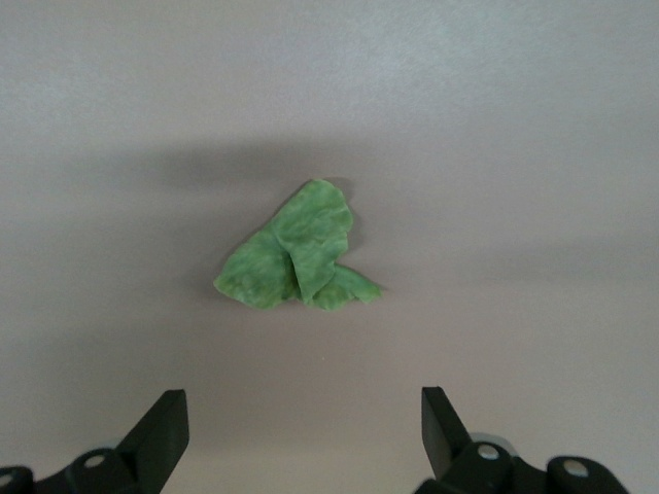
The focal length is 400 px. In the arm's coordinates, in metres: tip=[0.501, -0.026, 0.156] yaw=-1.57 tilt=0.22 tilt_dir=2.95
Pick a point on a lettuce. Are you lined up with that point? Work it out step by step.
Lettuce: at (299, 252)
Where the gripper would land: (324, 262)
Offset right in the image ≈ -0.019 m
Offset up in the image ≈ 0.008 m
Image right, in the arm's axes = (cos(yaw), sin(yaw)) = (cos(-1.57), sin(-1.57)) = (0.001, -1.000)
Image up, in the arm's axes = (-sin(yaw), cos(yaw)) = (1.000, 0.001)
Move = offset right × image right + offset up × image up = -0.019 × (0.001, -1.000) + 0.008 × (1.000, 0.001) = (0.008, 0.019) m
New position = tip + move = (0.501, -0.026) + (0.008, 0.019) = (0.509, -0.007) m
Length of the move = √(0.008² + 0.019²) = 0.021 m
Lined up (within 0.02 m)? 0.021 ≥ 0.02, so no
